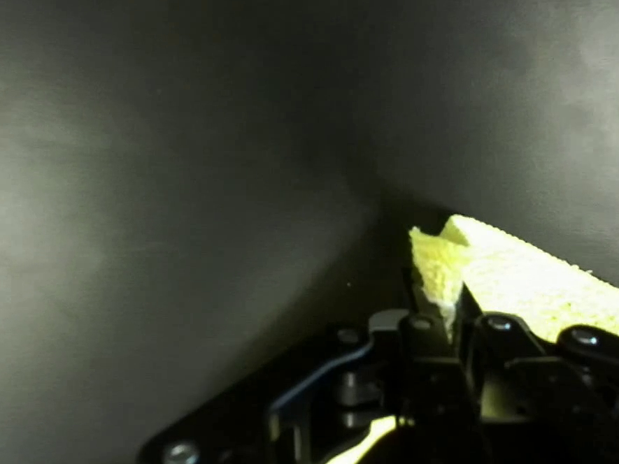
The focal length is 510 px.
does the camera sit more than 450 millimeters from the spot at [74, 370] no
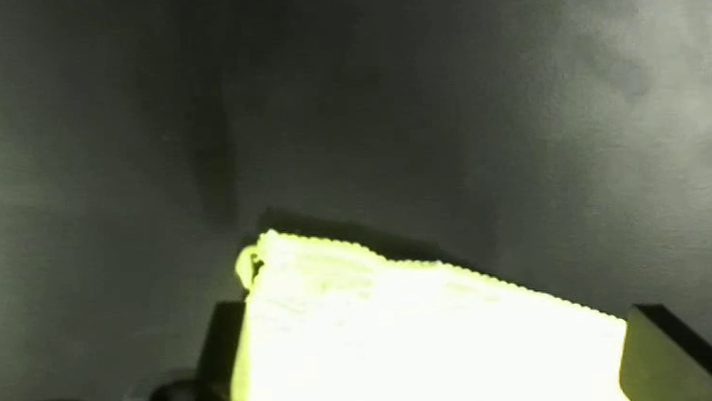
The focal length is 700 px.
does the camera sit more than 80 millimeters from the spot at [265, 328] yes
